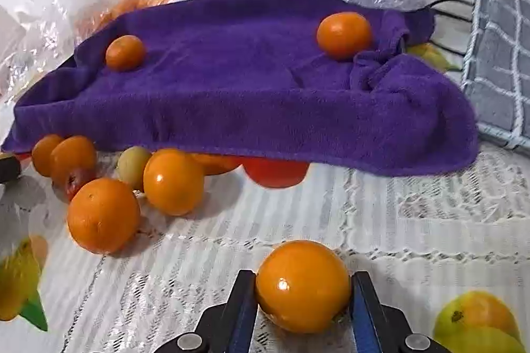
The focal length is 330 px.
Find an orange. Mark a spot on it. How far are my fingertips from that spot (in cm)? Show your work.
Where the fingertips would meet: at (307, 286), depth ≈ 12.9 cm
Orange: at (301, 282), depth ≈ 10.4 cm
Ahead = object depth - fingertip depth = 10.4 - 12.9 = -2.5 cm
Right of the fingertips ≈ -0.2 cm
Down from the fingertips ≈ -0.9 cm
Total distance = √(ahead² + right² + down²) = √((-2.5)² + (-0.2)² + (-0.9)²) = 2.7 cm
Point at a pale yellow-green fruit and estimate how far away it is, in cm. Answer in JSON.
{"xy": [133, 160], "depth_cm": 16.4}
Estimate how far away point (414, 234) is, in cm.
14.3
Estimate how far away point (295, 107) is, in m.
0.160
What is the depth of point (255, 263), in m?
0.140
